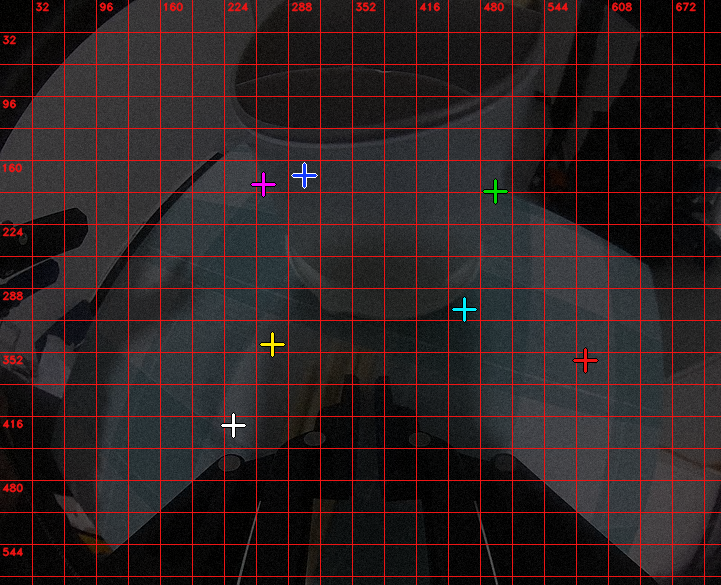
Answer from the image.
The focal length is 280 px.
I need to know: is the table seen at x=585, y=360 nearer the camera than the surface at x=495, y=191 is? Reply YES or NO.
NO
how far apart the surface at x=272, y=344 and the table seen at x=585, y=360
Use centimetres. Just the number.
18.7
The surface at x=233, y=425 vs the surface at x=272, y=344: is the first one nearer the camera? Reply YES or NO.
YES
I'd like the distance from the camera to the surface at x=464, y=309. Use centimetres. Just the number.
15.0
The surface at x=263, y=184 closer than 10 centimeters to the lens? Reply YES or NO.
NO
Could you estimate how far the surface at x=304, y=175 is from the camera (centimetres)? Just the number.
7.3
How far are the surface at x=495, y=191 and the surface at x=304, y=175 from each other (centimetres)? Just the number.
6.3
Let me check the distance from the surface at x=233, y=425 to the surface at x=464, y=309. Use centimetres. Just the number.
14.0
